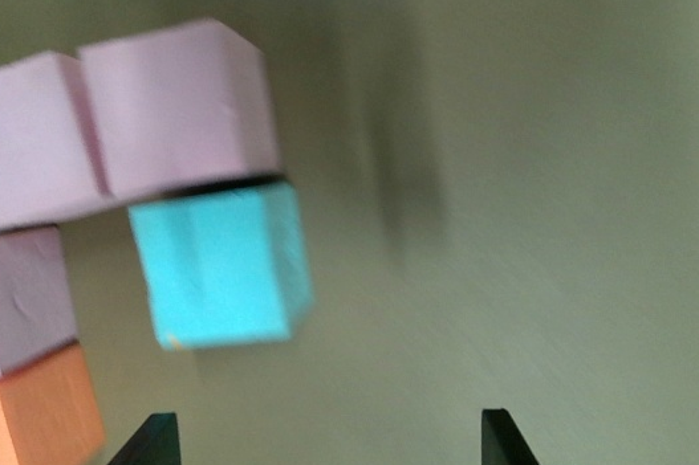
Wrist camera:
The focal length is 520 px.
The light blue block at [224, 264] would fall on which page of a book spread, right or left, if the image is printed as-is?
left
Sorting by position in the frame with the lowest in the image listed first, which of the purple block at [19, 125] or the pink block at [4, 293] comes first?
the pink block
If this image were spun half a turn, would the gripper appear left of the purple block at [19, 125]?
yes
Is 'go right' good advice for getting the gripper to the purple block at [19, 125], judging by the camera view?
no
